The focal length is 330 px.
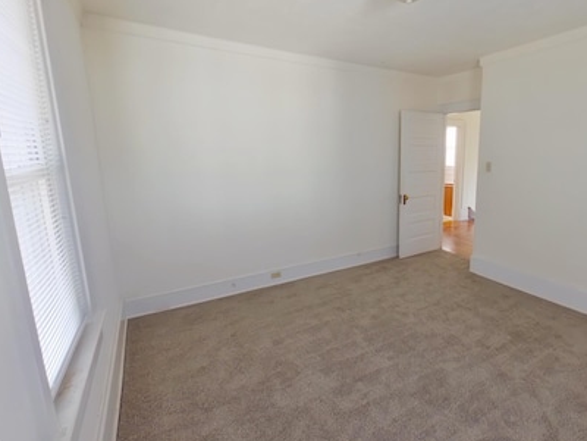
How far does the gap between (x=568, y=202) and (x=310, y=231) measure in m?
2.64

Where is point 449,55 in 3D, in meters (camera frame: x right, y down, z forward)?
(1.67, -1.75, 3.16)

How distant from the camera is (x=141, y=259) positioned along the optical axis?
127 inches

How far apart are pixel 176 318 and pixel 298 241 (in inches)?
55.3

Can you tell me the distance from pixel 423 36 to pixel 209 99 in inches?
79.6

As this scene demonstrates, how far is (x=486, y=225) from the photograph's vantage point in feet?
11.1

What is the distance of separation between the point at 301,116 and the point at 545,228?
2751 mm

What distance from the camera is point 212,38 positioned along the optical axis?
3088 millimetres

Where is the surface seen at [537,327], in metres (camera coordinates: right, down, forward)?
(2.03, 0.88, 2.40)

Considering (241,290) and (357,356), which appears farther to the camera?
(241,290)

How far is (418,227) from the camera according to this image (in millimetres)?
4374

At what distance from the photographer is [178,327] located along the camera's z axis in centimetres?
301

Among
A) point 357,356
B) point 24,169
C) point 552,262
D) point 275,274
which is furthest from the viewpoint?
point 275,274

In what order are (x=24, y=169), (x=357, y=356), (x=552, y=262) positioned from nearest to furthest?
(x=24, y=169) → (x=357, y=356) → (x=552, y=262)

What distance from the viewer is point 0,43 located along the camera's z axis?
52.3 inches

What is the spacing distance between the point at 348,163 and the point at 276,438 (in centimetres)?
293

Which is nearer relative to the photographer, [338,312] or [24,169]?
[24,169]

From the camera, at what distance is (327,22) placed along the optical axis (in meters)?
2.56

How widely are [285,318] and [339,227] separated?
1455mm

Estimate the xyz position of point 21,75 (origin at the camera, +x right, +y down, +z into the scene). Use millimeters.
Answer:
(-1033, -575, 1511)

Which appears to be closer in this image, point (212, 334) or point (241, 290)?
point (212, 334)

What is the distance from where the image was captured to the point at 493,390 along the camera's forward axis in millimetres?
1842

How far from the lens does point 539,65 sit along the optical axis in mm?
2637
